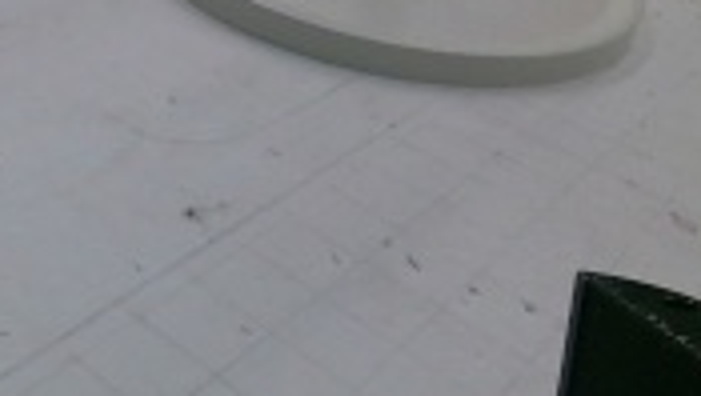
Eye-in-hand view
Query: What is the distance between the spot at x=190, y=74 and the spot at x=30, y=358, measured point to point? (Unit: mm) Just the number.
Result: 138
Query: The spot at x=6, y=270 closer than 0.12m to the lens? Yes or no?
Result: No.
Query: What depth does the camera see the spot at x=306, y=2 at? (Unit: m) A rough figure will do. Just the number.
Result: 0.33
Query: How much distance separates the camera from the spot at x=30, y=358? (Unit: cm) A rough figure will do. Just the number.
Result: 17
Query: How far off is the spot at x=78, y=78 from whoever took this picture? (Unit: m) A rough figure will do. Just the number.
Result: 0.27
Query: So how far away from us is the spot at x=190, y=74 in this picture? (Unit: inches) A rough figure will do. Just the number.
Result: 11
